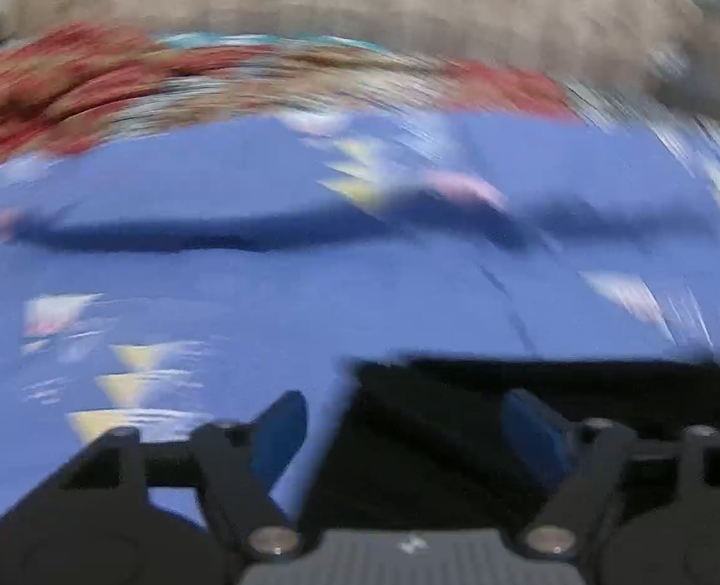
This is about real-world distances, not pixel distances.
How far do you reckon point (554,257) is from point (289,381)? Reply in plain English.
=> It's about 323 millimeters.
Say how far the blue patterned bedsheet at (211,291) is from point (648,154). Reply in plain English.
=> Approximately 611 millimeters.
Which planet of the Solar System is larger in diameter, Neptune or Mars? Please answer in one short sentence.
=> Neptune is larger in diameter than Mars.
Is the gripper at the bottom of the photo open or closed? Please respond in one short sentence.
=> The gripper is open.
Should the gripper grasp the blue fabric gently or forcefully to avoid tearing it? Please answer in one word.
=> Gently
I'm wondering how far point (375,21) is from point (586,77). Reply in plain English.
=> Somewhere around 668 millimeters.
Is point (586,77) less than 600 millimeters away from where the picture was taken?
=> no
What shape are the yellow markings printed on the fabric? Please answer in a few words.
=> Stacked triangular shapes
